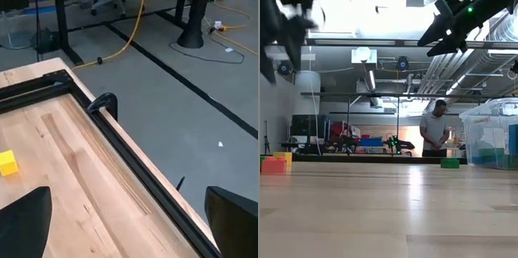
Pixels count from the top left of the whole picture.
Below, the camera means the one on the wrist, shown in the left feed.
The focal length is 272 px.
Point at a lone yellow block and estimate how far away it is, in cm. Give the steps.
Pixel: (6, 163)
Opposite edges: (3, 152), (10, 174)
Apparent size = √((10 − 3)² + (174 − 152)²) = 23 px
True size ≈ 4.2 cm
Depth = focal length × true size / apparent size = 272 × 4.2 / 23 = 49.7 cm
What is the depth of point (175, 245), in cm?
40.1
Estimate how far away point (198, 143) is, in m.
1.759
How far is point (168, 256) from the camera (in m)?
0.388
